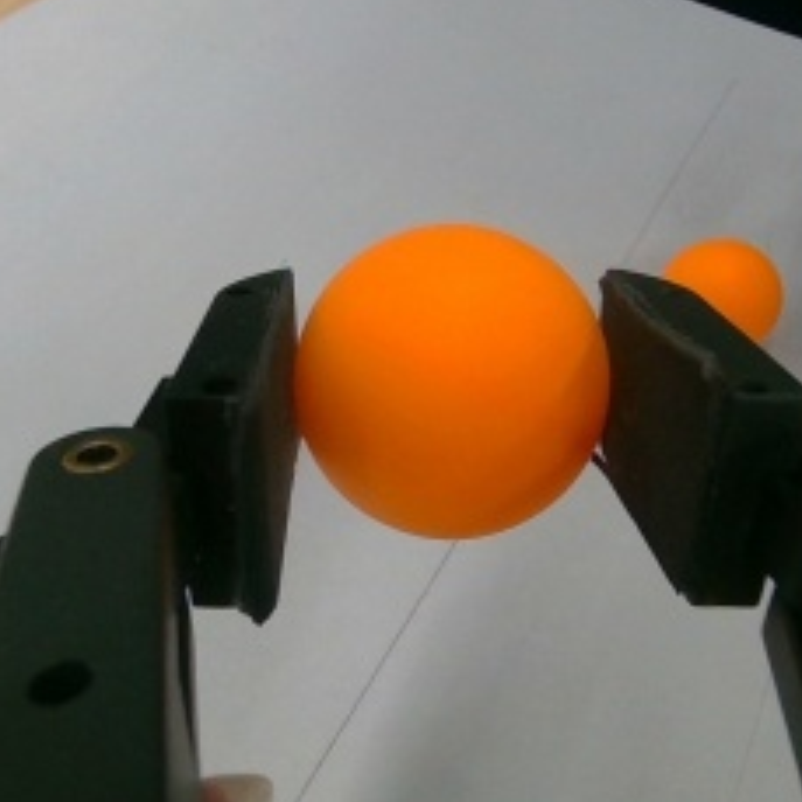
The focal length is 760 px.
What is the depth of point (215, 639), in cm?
19.7
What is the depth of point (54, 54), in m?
0.332
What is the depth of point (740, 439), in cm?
7.7
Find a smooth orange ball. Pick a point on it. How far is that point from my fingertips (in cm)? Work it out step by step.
Where the fingertips would meet: pixel (431, 366), depth ≈ 10.8 cm
Smooth orange ball: pixel (723, 267), depth ≈ 24.4 cm
Forward = object depth - fingertip depth = 24.4 - 10.8 = 13.6 cm
Right of the fingertips ≈ 10.0 cm
Down from the fingertips ≈ -3.8 cm
Total distance = √(forward² + right² + down²) = √(13.6² + 10.0² + (-3.8)²) = 17.3 cm
